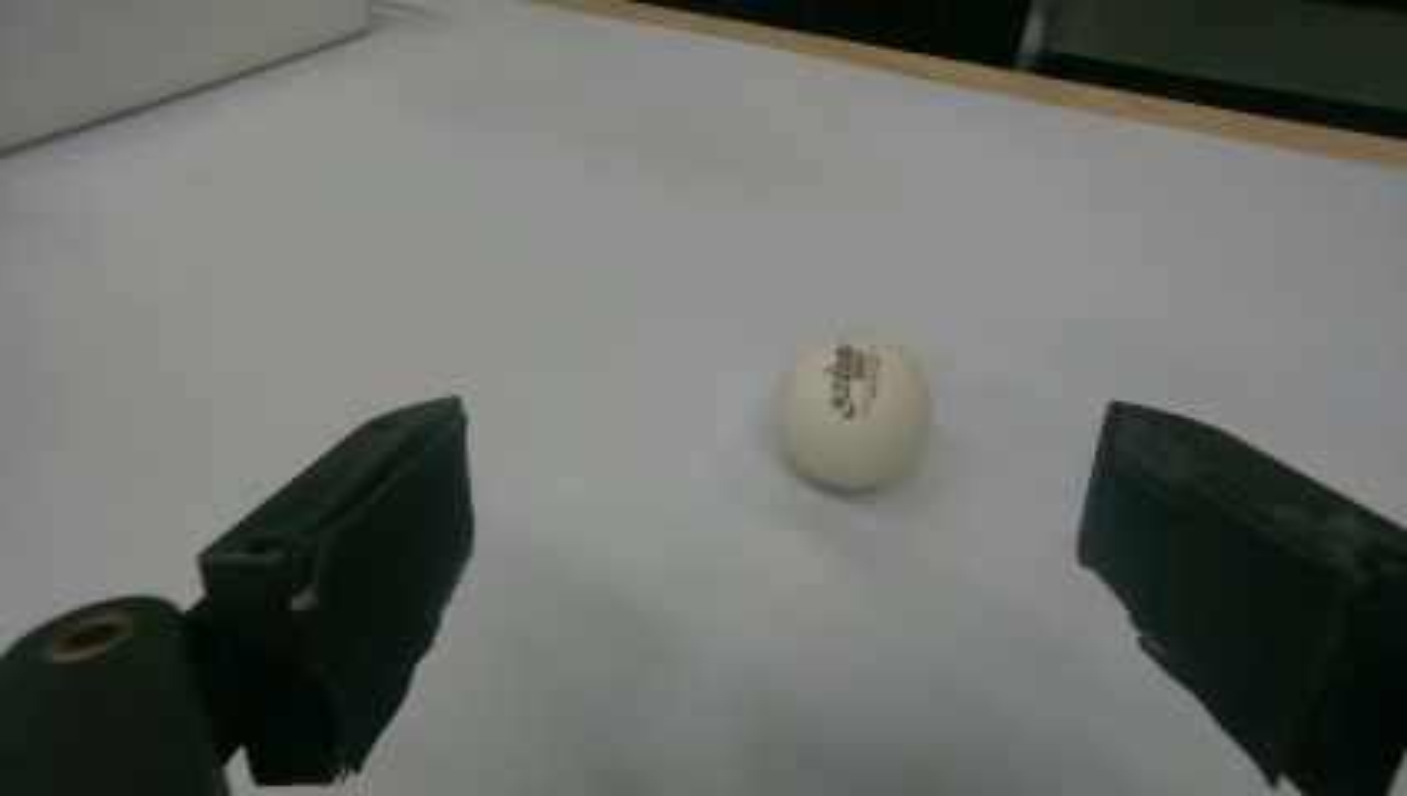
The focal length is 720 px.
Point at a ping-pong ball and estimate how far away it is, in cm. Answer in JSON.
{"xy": [851, 393], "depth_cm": 17.2}
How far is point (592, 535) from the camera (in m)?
0.188
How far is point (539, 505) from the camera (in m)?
0.194
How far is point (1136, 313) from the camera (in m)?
0.254
